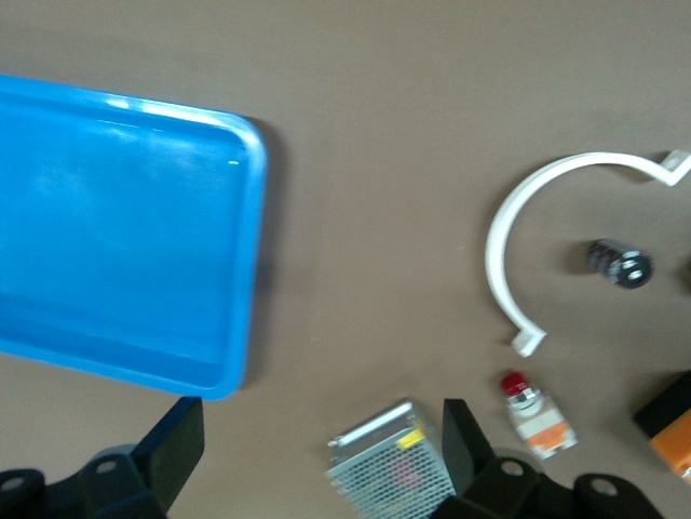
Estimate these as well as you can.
To center on the white curved clip, the arm must translate right.
Taken left-right from the claw, the capacitor near (620, 262) is located 21.1 cm right.
The approach depth from the fingertips to the capacitor near (620, 262) is about 14.9 cm.
The depth at the blue tray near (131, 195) is 38.8 cm.
Aligning the TCP with the blue tray requires a shift to the left.
